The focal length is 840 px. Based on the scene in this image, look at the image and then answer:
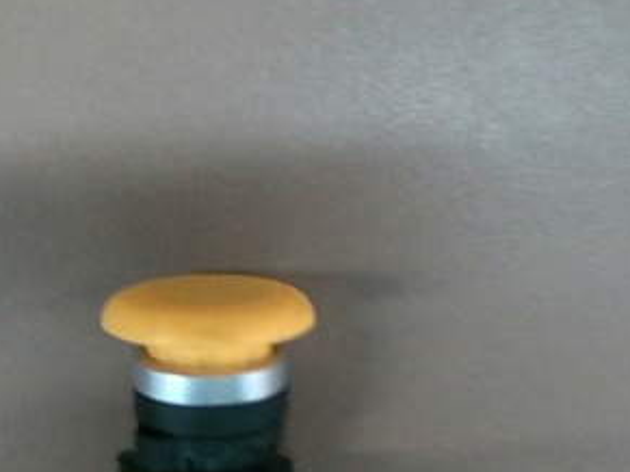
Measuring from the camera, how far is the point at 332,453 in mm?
180

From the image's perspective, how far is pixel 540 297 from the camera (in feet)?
0.58

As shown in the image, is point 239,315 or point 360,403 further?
point 360,403

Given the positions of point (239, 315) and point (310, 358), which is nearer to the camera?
point (239, 315)

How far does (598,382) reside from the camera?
0.18 metres

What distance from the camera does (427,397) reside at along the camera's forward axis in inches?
7.01

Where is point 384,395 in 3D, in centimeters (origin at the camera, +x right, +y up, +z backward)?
(1.5, -3.4, -17.8)

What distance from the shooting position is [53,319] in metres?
0.18

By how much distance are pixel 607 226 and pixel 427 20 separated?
56 millimetres

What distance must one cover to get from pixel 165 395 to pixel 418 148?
0.233 ft

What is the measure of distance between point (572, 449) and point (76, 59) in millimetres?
132

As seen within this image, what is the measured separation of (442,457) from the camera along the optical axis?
0.18m

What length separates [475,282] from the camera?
17.6 centimetres

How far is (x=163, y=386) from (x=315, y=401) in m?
0.04

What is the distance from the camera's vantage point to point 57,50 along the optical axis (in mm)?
172

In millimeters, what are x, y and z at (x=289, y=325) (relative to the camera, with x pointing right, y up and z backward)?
(-5, -17, -156)

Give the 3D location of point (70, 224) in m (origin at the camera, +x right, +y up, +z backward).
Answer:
(-0.051, 0.002, -0.175)

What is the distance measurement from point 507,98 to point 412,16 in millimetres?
25

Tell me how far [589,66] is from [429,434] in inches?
3.25

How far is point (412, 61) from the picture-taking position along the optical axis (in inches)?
6.77
